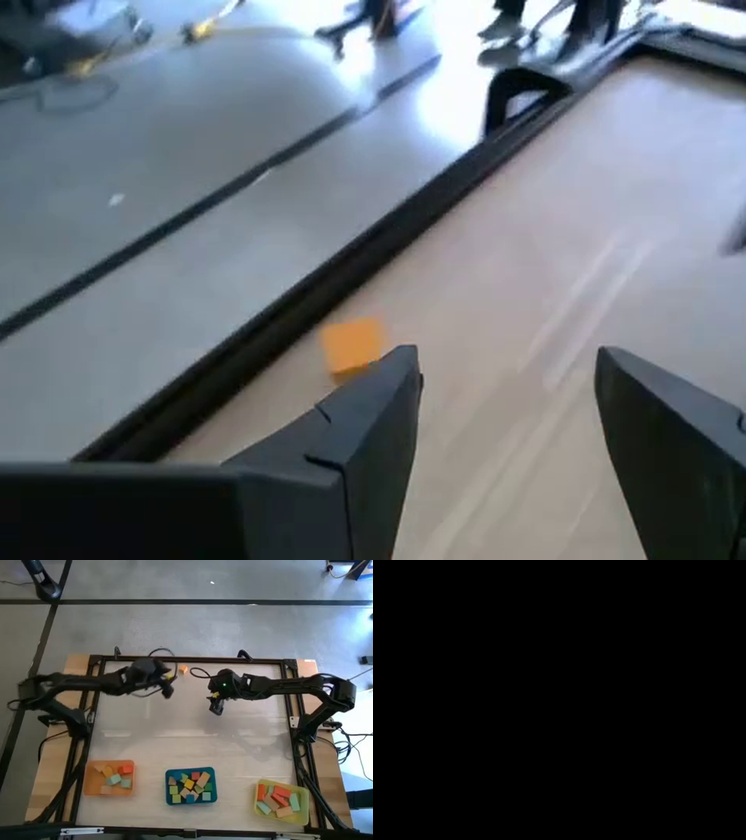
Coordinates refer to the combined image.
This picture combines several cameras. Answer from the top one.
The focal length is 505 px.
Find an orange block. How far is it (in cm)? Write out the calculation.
Location: (353, 345)
Edges: (324, 356), (387, 339)
Size in the image = √((387 - 324)² + (356 - 339)²) = 65 px
Actual size ≈ 3.3 cm
Depth = focal length · actual size / size in the image = 505 · 3.3 / 65 = 25.6 cm
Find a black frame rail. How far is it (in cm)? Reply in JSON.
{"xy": [413, 219], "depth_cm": 35.9}
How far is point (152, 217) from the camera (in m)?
1.751
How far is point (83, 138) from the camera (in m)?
2.086
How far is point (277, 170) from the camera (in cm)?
192.3
